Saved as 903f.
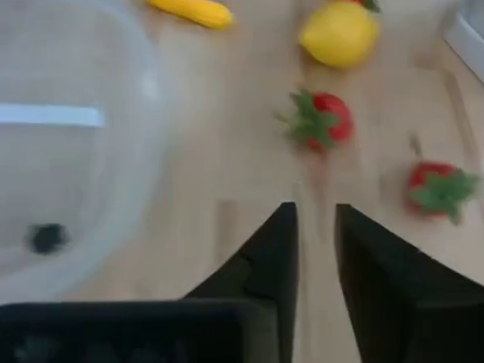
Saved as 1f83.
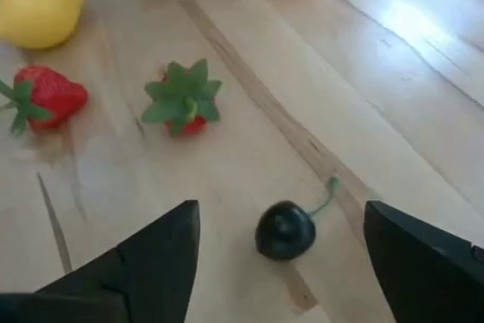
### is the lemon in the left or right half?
Left.

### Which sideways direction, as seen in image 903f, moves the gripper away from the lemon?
Left.

